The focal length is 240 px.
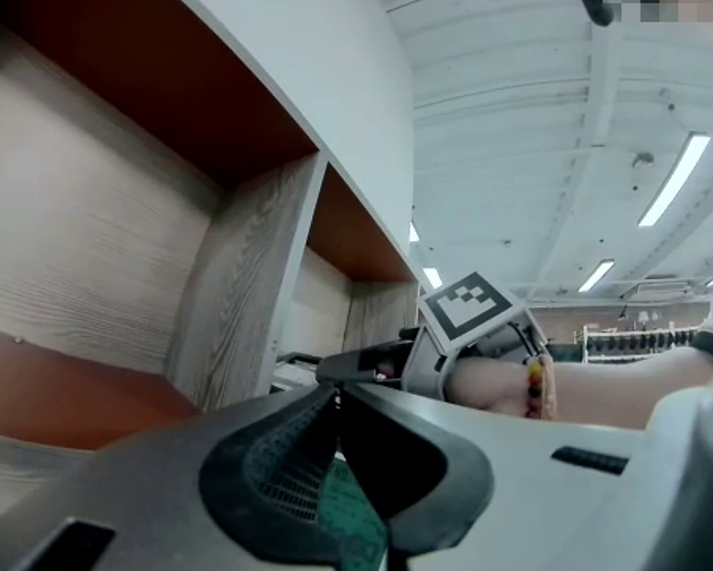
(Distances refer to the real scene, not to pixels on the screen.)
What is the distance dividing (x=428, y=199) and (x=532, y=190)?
110.4 cm

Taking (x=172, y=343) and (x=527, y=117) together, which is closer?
(x=172, y=343)

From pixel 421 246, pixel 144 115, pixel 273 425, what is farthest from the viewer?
pixel 421 246

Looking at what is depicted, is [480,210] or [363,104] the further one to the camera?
[480,210]

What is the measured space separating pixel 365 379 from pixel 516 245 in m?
3.62

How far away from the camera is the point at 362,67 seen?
1.776 feet

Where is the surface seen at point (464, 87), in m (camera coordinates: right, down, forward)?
(0.785, -1.365, 1.302)

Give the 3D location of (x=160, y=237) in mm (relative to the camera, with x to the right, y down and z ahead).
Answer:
(-174, -42, 170)

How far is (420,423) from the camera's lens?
7.2cm

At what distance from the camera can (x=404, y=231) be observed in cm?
79.6

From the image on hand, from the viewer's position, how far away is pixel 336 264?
0.40m

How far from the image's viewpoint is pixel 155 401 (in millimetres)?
118

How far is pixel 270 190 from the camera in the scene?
0.587ft

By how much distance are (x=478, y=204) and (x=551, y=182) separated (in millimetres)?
787

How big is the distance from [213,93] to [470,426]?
224 mm

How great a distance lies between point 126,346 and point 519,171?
268.6 cm

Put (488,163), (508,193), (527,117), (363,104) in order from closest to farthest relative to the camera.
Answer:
(363,104)
(527,117)
(488,163)
(508,193)

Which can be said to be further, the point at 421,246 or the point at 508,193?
the point at 421,246

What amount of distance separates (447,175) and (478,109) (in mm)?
751

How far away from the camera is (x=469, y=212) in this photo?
2.59 m

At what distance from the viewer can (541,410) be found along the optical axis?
4.85 inches

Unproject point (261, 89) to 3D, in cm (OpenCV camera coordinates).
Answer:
(-5.8, -12.4, 11.6)

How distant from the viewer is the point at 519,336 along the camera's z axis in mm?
157
